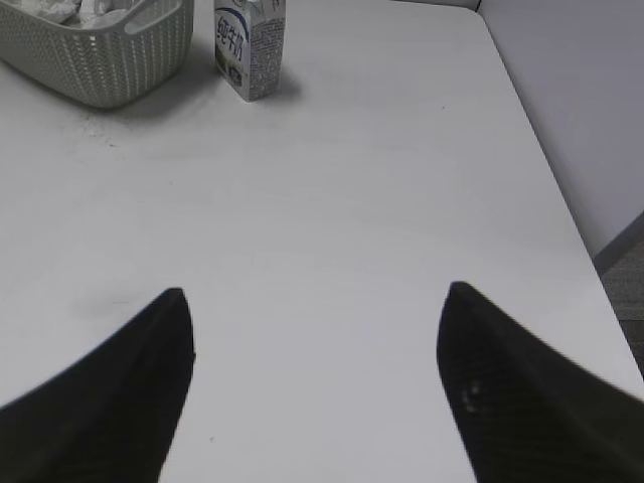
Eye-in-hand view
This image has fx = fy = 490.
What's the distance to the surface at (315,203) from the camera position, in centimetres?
41.4

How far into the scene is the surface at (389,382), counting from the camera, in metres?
0.331

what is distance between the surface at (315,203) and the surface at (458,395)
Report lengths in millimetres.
312

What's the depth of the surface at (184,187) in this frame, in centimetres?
40.8

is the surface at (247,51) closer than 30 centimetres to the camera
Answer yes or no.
no

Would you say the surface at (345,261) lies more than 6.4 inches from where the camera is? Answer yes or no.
yes

